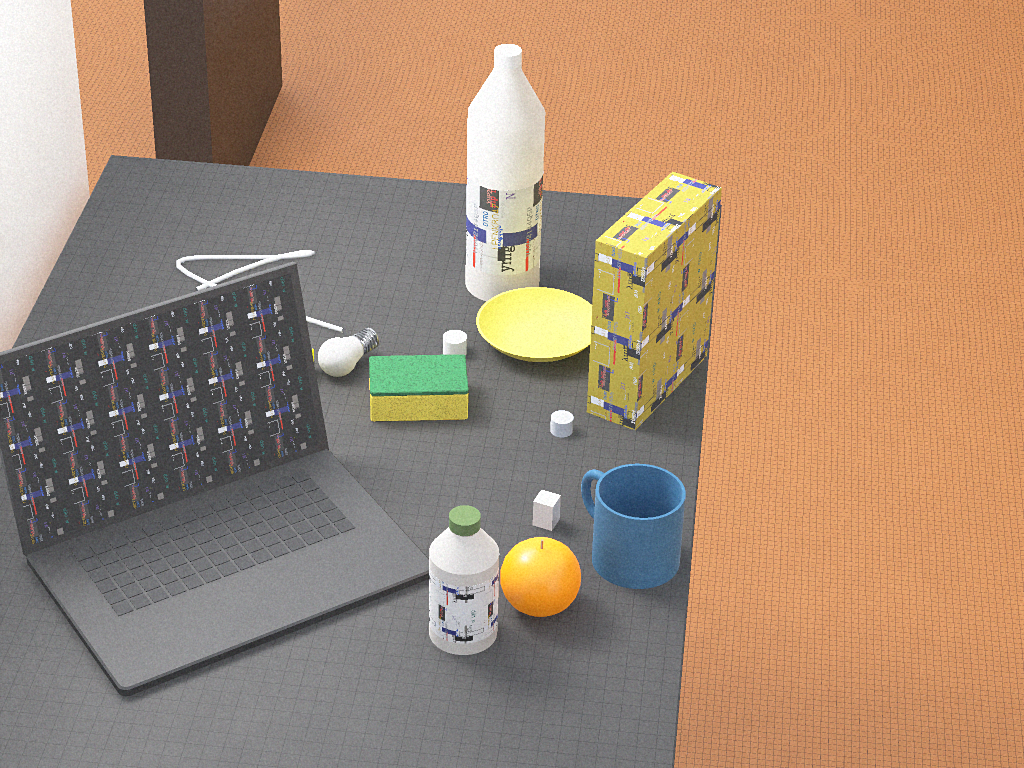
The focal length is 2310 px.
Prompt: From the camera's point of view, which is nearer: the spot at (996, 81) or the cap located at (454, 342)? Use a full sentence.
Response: Depth-wise, of the spot at (996, 81) and the cap located at (454, 342), the nearer is the cap located at (454, 342).

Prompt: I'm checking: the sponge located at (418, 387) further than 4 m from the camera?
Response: No.

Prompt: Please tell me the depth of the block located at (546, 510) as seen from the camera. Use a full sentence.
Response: Looking through the camera, the block located at (546, 510) is about 2.37 m away.

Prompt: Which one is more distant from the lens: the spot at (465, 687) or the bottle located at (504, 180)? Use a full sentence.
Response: Between the spot at (465, 687) and the bottle located at (504, 180), the object deeper in the scene is the bottle located at (504, 180).

